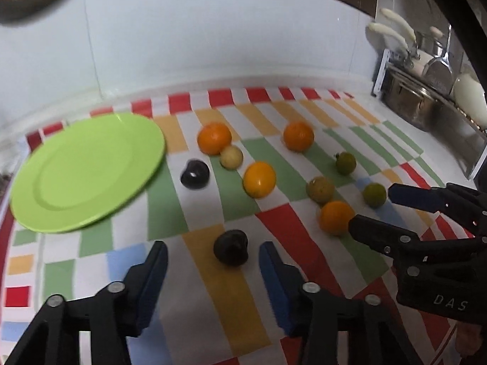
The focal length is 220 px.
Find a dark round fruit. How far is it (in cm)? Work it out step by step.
Pixel: (194, 177)
Edge pixels: (189, 188), (203, 162)
Size in pixels = √((203 - 189)² + (188 - 162)²) = 30 px
Actual size ≈ 3.0 cm
Depth = focal length · actual size / size in pixels = 220 · 3.0 / 30 = 22.0 cm
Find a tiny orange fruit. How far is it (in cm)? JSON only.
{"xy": [297, 136], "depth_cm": 24.7}
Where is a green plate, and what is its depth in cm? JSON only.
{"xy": [86, 171], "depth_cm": 23.5}
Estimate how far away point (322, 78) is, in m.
0.410
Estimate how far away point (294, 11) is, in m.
0.294
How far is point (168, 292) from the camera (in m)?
0.147
